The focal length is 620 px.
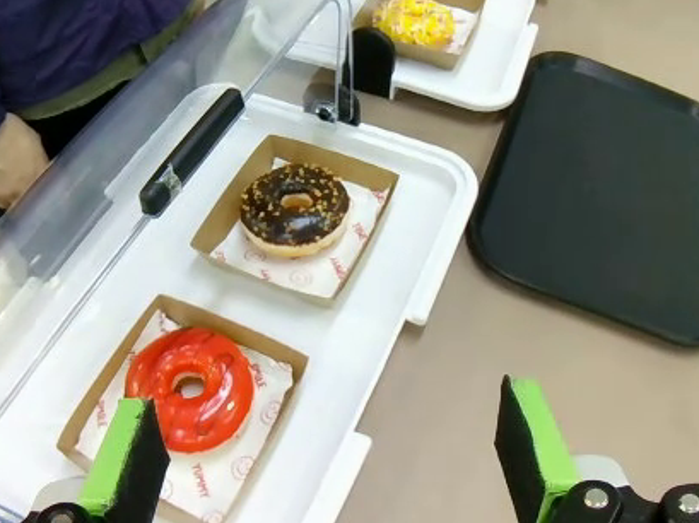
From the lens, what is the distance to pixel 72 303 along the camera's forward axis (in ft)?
0.896

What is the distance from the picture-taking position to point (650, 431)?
1.452 feet

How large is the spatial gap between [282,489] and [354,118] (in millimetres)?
336

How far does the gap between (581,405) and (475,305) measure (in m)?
0.120

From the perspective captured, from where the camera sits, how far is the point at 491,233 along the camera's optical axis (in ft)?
1.788

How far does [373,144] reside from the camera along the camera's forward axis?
572mm

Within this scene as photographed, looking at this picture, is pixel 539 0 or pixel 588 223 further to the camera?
pixel 539 0

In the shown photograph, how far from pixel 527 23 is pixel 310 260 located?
436 millimetres

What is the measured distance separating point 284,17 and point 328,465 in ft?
1.044

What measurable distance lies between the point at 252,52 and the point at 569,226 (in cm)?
33.2

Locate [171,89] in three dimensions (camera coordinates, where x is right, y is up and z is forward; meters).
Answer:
(-0.113, 0.110, 0.374)

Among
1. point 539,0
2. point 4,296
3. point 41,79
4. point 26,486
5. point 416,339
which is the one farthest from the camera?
point 539,0

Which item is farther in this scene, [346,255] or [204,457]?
[346,255]

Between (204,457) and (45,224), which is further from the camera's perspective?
(204,457)

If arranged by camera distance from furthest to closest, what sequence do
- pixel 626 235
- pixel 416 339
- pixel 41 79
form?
pixel 41 79, pixel 626 235, pixel 416 339

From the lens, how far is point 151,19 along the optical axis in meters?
0.655

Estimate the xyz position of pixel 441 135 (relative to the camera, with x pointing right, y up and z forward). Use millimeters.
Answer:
(94, 125, 611)

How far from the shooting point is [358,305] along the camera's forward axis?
0.490 metres

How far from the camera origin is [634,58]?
714mm

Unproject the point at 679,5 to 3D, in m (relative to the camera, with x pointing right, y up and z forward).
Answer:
(0.521, 0.379, 0.810)

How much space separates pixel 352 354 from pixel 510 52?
0.431 metres

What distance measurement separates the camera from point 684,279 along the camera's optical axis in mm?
526

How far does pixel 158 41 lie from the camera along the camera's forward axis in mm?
710
